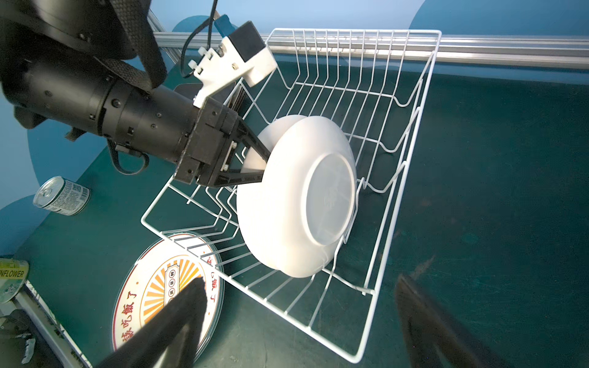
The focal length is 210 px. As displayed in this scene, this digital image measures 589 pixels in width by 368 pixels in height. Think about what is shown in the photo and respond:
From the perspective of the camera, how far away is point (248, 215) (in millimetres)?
221

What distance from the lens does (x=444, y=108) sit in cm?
39.9

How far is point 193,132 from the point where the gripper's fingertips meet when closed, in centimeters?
14.3

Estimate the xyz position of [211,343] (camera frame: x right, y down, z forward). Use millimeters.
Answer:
(-129, 253, 316)

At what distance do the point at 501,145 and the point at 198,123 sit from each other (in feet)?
1.49

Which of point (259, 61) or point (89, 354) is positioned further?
point (89, 354)

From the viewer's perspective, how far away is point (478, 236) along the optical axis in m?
0.29

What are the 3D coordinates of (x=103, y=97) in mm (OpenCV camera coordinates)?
(-144, -49, 154)

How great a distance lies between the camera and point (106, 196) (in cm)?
52.2

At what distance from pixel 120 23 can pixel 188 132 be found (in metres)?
0.08

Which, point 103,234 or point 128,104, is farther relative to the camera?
point 103,234

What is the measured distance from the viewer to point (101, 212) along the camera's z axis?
0.50 metres

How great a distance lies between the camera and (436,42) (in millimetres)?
361

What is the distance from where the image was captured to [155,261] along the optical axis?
37.6 centimetres

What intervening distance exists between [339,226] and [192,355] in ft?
0.73

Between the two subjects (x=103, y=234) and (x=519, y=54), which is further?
(x=103, y=234)

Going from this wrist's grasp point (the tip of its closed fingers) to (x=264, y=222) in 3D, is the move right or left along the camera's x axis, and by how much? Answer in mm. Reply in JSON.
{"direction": "left", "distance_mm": 32}

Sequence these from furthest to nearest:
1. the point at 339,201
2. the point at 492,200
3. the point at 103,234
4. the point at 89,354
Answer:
the point at 103,234 > the point at 89,354 > the point at 492,200 > the point at 339,201

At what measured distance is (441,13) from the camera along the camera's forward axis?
14.65 inches

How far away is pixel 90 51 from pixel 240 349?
36.7 centimetres

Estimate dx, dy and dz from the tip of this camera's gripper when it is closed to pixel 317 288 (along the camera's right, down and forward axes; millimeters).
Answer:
(33, 122, 221)

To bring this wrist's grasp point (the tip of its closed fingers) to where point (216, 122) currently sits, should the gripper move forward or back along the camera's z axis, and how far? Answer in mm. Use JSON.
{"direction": "forward", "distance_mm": 86}

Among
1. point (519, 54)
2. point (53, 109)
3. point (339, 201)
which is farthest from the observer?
point (519, 54)

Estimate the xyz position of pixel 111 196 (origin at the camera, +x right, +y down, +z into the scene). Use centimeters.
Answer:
(-46.1, 6.9, 51.7)

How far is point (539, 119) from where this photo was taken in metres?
0.35

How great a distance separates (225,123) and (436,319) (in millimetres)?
181

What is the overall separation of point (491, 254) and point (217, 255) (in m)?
0.41
